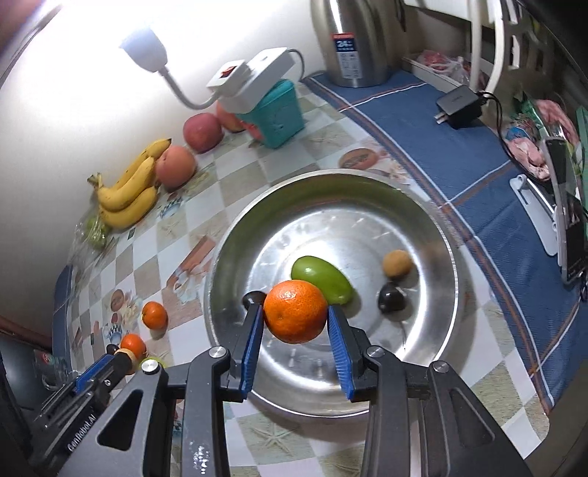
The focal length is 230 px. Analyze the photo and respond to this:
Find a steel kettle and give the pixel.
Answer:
(352, 40)

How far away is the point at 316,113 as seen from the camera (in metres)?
0.32

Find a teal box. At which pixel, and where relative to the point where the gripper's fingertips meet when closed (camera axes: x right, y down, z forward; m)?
(275, 110), offset (-0.023, -0.224, 0.125)

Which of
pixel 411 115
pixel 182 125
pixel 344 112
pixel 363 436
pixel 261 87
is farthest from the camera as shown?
pixel 182 125

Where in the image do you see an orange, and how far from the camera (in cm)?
(296,316), 11.0 cm

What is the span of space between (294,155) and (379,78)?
252 millimetres

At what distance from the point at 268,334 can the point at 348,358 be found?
149mm

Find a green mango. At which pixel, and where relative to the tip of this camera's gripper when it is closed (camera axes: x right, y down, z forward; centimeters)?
(323,281), offset (2.4, -1.3, 5.2)

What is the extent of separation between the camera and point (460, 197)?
0.644 ft

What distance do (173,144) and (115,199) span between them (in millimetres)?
162

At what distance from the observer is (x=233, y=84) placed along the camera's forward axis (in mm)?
194

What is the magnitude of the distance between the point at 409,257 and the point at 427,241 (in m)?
0.03

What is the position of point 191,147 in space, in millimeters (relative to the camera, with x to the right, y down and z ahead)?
(-186, -192, 352)

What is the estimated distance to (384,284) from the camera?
0.19 metres

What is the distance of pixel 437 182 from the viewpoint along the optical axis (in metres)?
0.21

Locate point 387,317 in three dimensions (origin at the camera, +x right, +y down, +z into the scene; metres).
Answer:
(0.083, 0.058, 0.181)

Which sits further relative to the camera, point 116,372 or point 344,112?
point 344,112

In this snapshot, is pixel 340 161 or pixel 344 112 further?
pixel 344 112

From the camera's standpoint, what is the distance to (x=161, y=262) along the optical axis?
294 mm

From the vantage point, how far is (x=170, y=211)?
32.9 centimetres

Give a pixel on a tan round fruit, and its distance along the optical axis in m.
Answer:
(396, 263), 0.179 m

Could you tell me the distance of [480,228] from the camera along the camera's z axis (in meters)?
0.18
